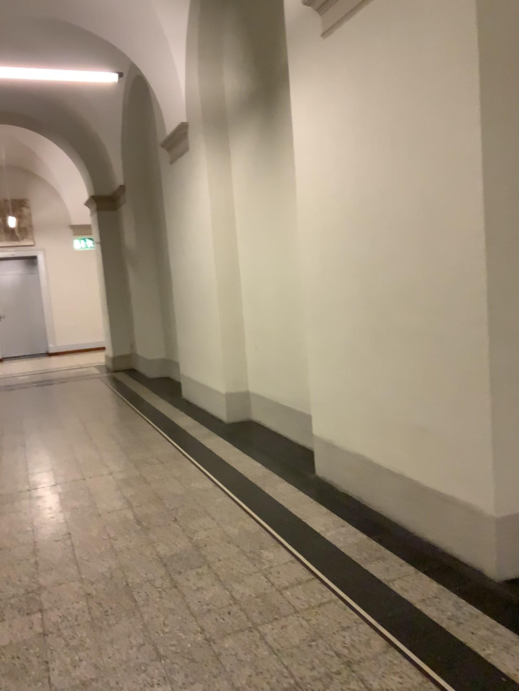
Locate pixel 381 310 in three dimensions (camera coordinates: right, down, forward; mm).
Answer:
(677, -152, 3174)

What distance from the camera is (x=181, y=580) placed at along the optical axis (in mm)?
2766

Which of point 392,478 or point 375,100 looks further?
point 392,478

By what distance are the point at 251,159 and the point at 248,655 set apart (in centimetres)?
385

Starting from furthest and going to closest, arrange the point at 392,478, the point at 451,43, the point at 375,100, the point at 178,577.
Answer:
the point at 392,478 → the point at 375,100 → the point at 178,577 → the point at 451,43

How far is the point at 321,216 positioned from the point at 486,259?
1.40 m

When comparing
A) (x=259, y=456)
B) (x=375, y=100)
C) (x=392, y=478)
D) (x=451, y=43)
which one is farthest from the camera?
(x=259, y=456)

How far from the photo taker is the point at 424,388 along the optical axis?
290 centimetres

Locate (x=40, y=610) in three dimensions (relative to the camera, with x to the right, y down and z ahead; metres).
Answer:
(-0.98, 1.23, 2.60)

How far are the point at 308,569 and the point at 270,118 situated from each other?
11.3ft

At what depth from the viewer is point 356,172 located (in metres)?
3.23

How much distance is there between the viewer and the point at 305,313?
403cm

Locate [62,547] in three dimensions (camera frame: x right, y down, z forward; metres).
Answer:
(-1.09, 1.17, 3.21)

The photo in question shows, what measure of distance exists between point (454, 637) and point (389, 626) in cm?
24

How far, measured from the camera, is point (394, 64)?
112 inches

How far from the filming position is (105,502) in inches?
151

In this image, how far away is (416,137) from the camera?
274cm

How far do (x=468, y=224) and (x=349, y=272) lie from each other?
3.31 feet

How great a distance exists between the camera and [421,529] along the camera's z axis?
3.02m

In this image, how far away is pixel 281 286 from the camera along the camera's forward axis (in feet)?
16.3

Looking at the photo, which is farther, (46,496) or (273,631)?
(46,496)

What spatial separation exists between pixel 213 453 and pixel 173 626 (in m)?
2.34
